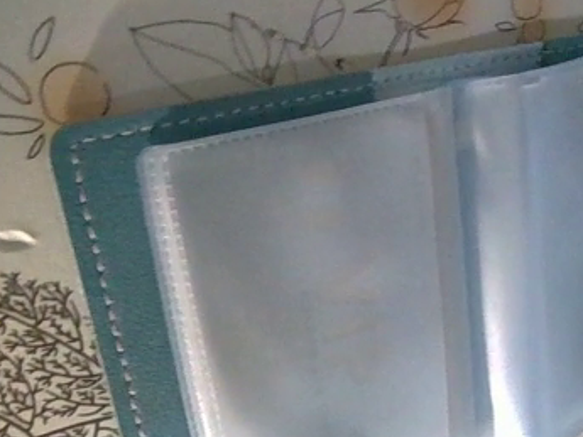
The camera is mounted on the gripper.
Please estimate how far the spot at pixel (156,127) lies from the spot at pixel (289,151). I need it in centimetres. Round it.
2
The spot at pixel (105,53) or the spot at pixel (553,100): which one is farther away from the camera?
spot at pixel (553,100)
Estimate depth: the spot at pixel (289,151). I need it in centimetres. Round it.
11
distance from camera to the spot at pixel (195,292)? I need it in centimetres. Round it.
11
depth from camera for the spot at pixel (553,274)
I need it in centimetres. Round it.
15
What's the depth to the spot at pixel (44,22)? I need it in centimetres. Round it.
10
